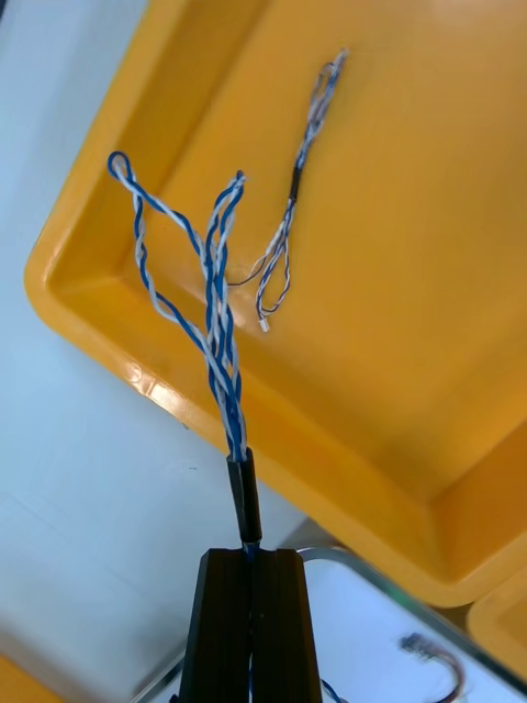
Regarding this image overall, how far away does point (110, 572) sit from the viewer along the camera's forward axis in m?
0.381

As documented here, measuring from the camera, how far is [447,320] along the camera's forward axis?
256 millimetres

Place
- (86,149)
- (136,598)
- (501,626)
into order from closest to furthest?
(86,149)
(501,626)
(136,598)

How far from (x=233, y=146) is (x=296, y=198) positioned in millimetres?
48

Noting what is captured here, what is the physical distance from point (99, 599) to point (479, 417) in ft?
1.185

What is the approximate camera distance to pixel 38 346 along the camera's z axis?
0.324 meters

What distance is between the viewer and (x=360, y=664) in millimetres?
349

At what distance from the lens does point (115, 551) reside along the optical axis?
37.2cm

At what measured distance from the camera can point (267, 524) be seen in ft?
1.085

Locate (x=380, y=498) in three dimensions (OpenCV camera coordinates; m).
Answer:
(0.079, 0.092, 0.270)

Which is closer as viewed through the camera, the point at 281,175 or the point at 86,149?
the point at 86,149

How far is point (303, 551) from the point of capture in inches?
11.71

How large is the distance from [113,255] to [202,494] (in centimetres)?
18.9

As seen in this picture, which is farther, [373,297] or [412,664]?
[412,664]

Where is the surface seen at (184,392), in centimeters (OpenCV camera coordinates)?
(-3.7, 2.3, 23.6)

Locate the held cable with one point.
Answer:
(214, 317)

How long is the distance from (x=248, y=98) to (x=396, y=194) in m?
0.099

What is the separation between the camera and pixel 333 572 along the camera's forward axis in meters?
0.328
